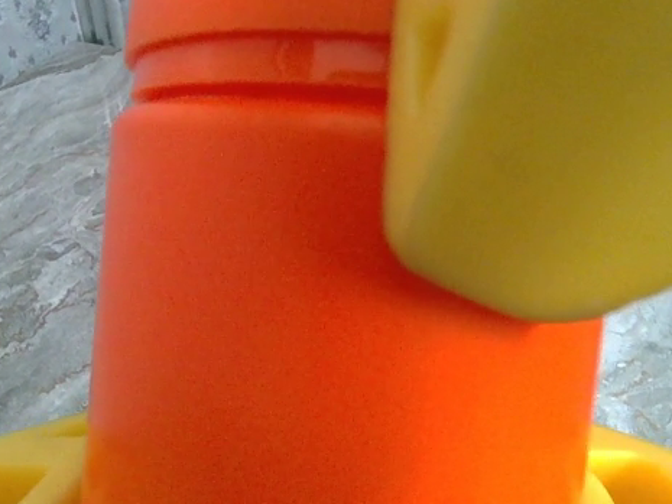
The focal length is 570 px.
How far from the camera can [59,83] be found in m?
0.60

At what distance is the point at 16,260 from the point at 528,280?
0.44 m

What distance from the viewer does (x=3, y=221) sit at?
0.43 m

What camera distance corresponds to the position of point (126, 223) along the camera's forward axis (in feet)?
0.16

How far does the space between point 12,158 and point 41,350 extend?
0.756 feet

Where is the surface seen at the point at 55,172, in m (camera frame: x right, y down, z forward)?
(-0.247, -0.070, 0.480)

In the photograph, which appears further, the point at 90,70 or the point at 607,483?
the point at 90,70

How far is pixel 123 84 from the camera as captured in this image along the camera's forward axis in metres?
0.60

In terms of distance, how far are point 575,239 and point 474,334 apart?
0.01 m

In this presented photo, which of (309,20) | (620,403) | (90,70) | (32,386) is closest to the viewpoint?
(309,20)

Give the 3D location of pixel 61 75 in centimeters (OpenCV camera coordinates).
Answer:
(-30.9, -19.8, 60.7)

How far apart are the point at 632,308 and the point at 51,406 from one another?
0.39 metres

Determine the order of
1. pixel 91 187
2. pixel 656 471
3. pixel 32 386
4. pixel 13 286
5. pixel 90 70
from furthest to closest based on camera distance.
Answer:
pixel 90 70
pixel 91 187
pixel 13 286
pixel 32 386
pixel 656 471

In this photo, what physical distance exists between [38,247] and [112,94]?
0.24 metres

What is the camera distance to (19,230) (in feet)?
1.39

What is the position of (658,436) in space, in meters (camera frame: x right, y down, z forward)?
(0.186, 0.107, 0.346)

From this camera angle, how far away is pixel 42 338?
13.97 inches

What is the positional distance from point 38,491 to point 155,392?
0.081 ft

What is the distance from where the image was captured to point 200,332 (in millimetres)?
46

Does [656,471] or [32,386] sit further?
[32,386]

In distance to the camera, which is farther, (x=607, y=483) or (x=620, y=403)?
(x=620, y=403)

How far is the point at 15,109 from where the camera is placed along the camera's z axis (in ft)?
1.81

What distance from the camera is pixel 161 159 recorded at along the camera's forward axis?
0.150 ft
